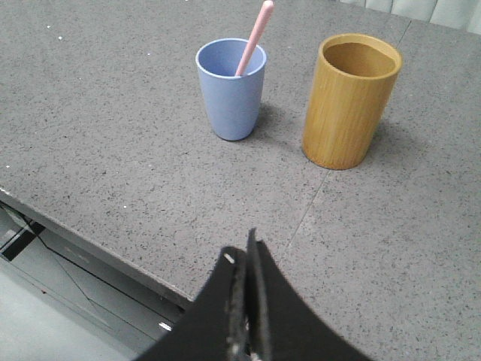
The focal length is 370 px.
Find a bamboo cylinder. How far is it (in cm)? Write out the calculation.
Location: (358, 67)
Edges: (317, 163), (368, 36)
Size in pixels = √((368 − 317)² + (163 − 36)²) = 137 px
Physical size ≈ 14.8 cm
Distance = focal length × physical size / size in pixels = 370 × 14.8 / 137 = 40.0 cm
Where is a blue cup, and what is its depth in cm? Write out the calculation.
Location: (231, 95)
Edges: (231, 38), (231, 140)
Size in pixels = 140 − 38 = 102 px
Physical size ≈ 12.1 cm
Distance = focal length × physical size / size in pixels = 370 × 12.1 / 102 = 43.9 cm
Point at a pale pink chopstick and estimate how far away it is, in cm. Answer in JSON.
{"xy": [263, 22], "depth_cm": 30.8}
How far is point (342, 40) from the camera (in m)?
0.40
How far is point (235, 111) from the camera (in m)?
0.43
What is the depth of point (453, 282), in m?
0.35
